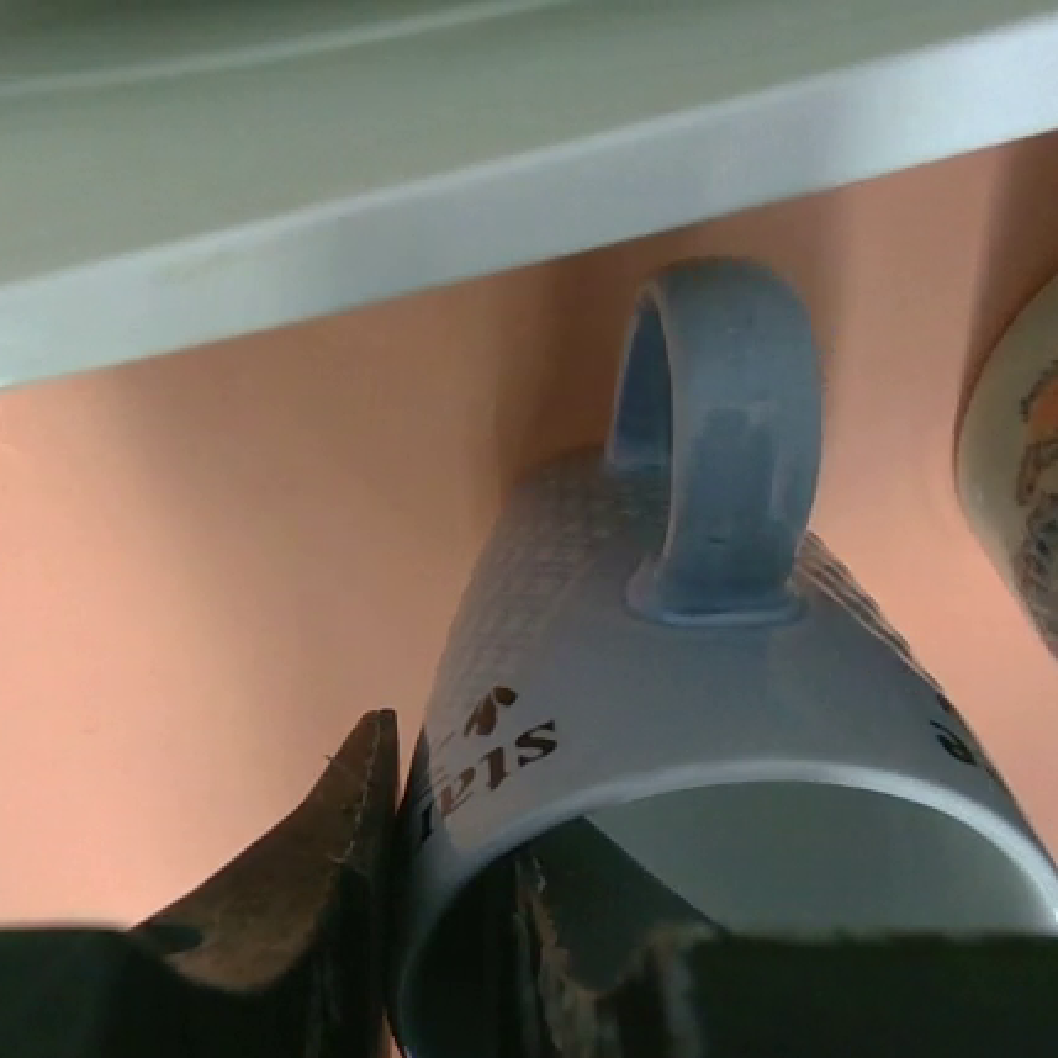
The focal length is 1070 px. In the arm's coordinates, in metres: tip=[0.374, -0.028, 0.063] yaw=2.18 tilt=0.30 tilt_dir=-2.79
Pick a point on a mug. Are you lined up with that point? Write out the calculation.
Mug: pixel (686, 701)
Where the gripper would land: (441, 734)
Offset right in the picture ≈ 0.020 m
Offset up in the picture ≈ 0.035 m
Picture right, in the arm's axes = (cos(yaw), sin(yaw)) = (cos(2.18), sin(2.18)) = (-0.572, 0.820)
Picture up, in the arm's axes = (-sin(yaw), cos(yaw)) = (-0.820, -0.572)
Move = offset right * picture right + offset up * picture up = 0.020 * (-0.572, 0.820) + 0.035 * (-0.820, -0.572) = (-0.040, -0.004) m
New position = tip + move = (0.374, -0.028) + (-0.040, -0.004) = (0.334, -0.032) m
Length of the move = sqrt((-0.040)^2 + (-0.004)^2) = 0.040 m
Lined up (within 0.02 m)? 0.040 >= 0.02, so no
